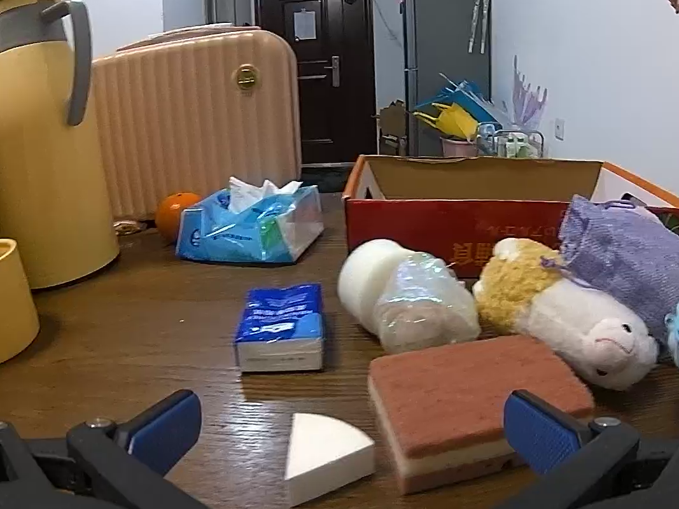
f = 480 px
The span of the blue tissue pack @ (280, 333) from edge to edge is 2.1 in.
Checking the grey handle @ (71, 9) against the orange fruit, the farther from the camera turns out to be the orange fruit.
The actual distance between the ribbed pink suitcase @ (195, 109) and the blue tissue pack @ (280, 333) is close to 14.5 in.
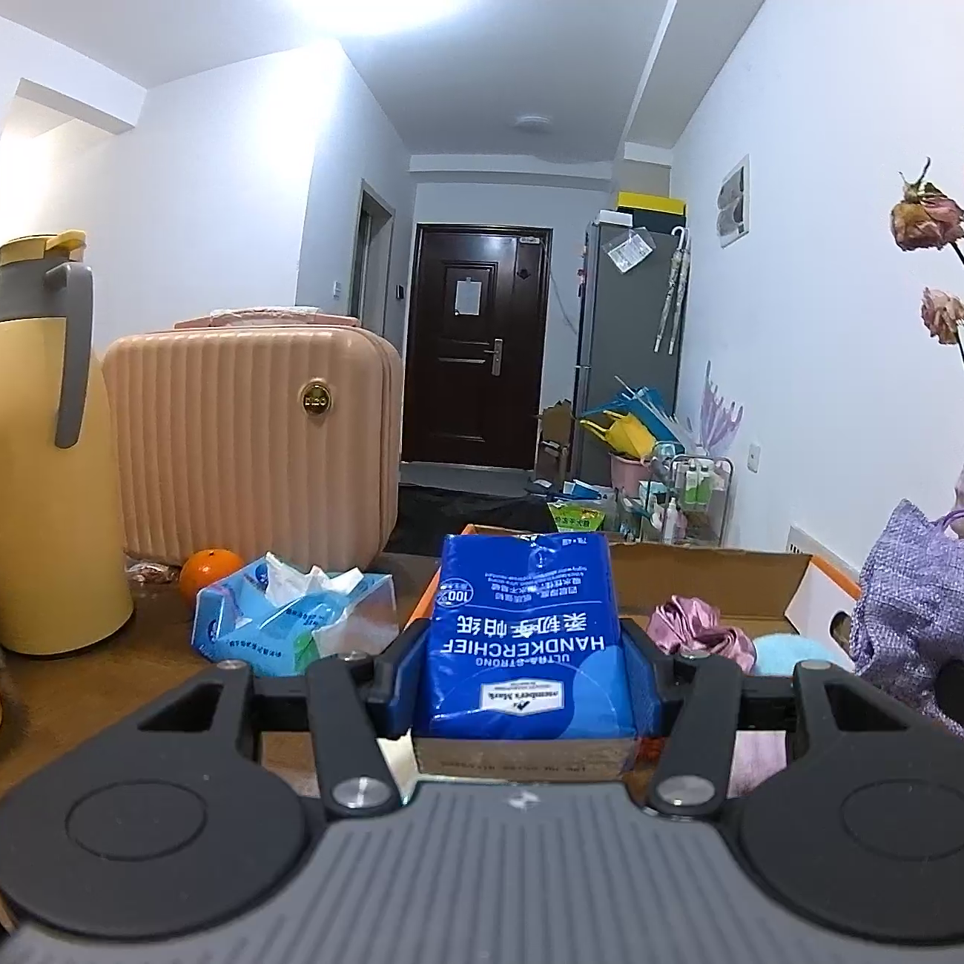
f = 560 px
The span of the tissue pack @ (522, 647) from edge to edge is 1.9 in.
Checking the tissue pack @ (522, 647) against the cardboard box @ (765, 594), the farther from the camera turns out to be the cardboard box.
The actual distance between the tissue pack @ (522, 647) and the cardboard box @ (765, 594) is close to 16.7 in.
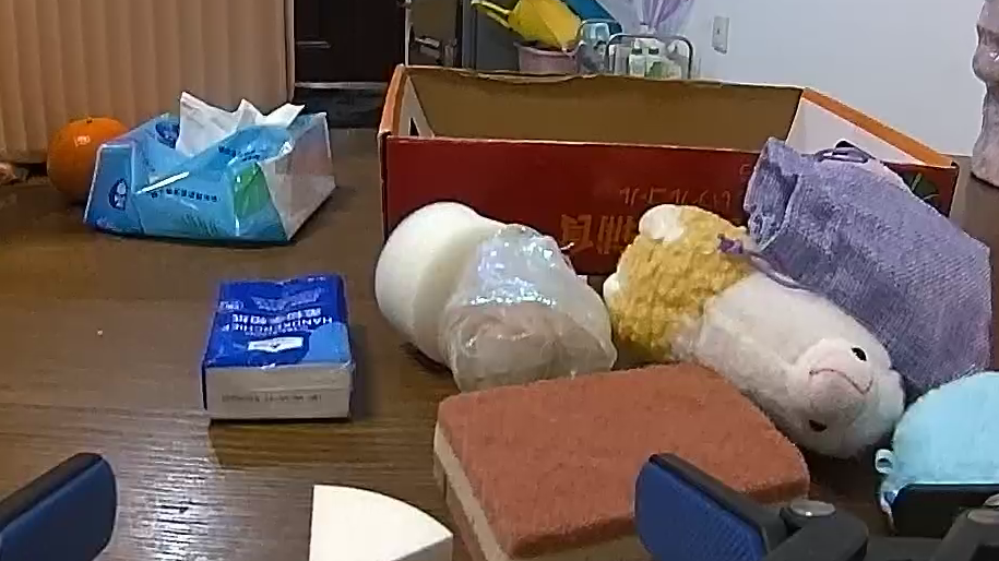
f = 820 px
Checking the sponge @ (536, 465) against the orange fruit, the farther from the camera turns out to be the orange fruit.
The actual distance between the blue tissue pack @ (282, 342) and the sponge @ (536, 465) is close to 4.4 in.
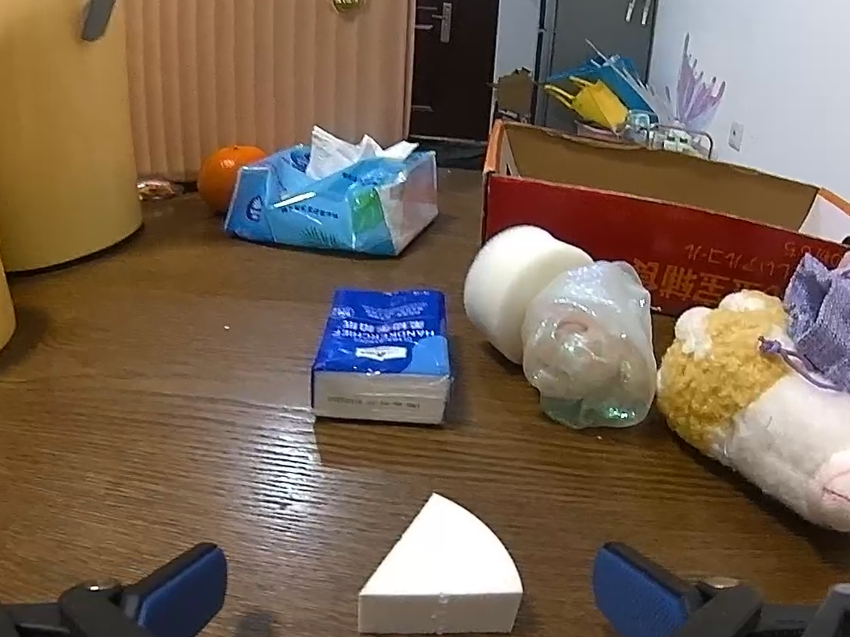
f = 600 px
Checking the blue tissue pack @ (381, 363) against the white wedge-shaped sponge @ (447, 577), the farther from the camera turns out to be the blue tissue pack.
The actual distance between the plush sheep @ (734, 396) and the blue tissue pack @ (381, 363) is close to 5.3 in.
